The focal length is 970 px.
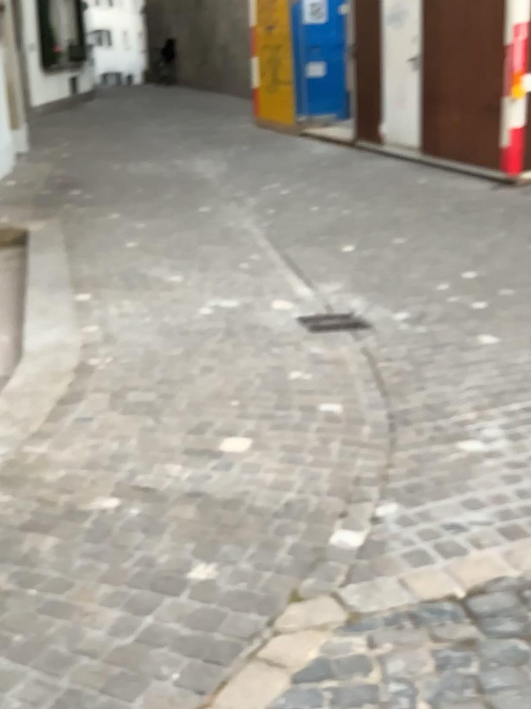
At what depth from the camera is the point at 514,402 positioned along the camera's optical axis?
4288 mm

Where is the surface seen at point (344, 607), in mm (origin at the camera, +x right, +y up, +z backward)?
(232, -745, -2786)

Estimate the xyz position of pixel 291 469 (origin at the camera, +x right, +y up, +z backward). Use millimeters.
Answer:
(98, -443, -3702)

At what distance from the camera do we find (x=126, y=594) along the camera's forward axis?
284 centimetres

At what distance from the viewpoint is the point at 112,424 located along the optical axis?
13.5ft

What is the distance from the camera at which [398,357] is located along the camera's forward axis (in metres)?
4.91

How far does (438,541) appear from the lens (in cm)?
315

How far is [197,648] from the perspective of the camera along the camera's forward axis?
2.58 metres

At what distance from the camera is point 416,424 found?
410cm

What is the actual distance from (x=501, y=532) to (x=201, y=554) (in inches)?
39.5

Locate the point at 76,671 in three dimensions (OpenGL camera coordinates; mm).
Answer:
(-490, -817, -2473)

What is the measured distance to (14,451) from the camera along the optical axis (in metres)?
3.90

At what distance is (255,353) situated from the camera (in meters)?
4.99
